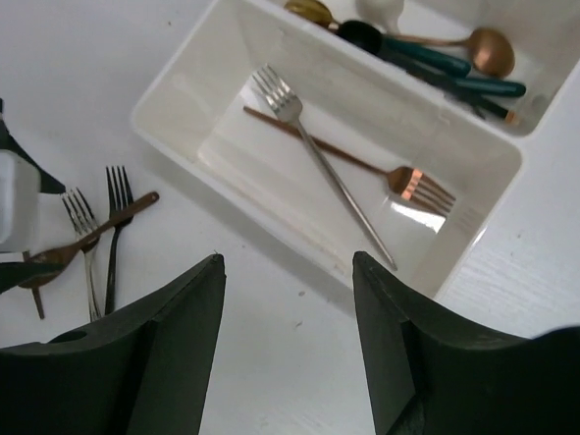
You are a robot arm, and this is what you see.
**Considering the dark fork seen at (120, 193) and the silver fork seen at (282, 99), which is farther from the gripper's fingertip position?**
dark fork

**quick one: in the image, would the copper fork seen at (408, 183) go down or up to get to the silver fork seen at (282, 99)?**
up

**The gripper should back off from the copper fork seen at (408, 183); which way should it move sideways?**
left

